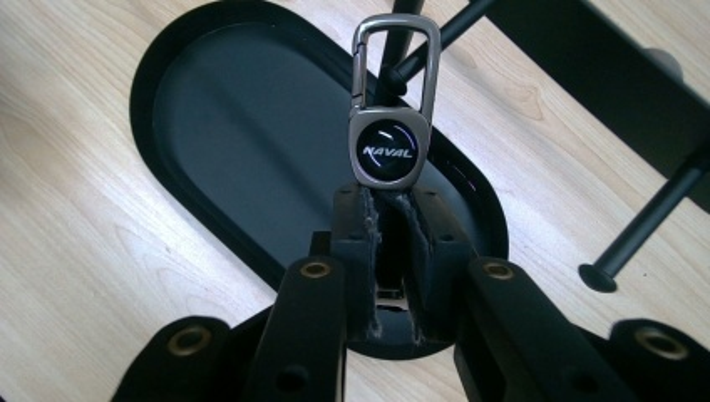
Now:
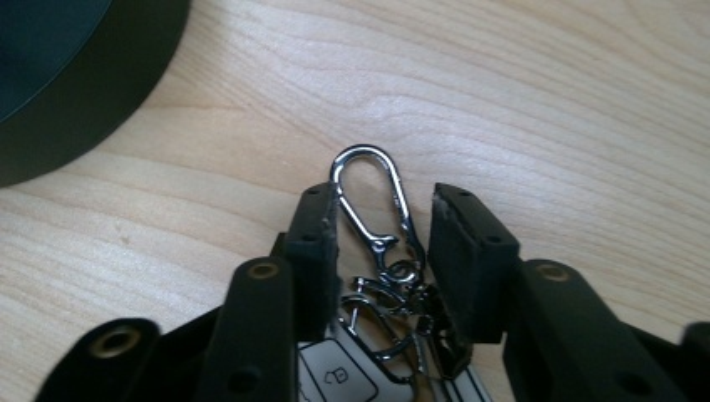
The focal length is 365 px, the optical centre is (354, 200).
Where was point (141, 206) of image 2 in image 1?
[437, 370]
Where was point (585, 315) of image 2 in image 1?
on the gripper
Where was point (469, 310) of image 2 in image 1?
on the gripper
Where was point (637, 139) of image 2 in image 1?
out of view
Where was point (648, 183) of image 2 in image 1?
out of view
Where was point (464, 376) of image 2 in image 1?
out of view
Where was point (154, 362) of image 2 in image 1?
on the gripper
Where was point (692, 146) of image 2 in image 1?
out of view
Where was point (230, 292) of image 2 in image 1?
on the gripper
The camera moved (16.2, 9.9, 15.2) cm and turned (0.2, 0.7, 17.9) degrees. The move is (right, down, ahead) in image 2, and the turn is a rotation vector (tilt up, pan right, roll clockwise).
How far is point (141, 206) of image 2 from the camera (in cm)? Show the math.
Same point in image 1: (437, 370)
Lens distortion: small
Without the rotation = (437, 370) rotated by (-0.2, -0.7, -17.9) degrees = (481, 338)
Disparity in x = 481 - 141 = 340 px
Pixels from centre = 481 - 354 = 127 px
Depth = (focal length · move right - pixels from centre · move ahead) / disparity = (365 · 16.2 - 127 · 15.2) / 340 = (5913 - 1930.4) / 340 = 3982.6 / 340 = 11.7 cm
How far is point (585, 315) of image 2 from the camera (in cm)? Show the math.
Same point in image 1: it moves with the camera, so can't triangulate
Depth by eye ≈ 5.8 cm
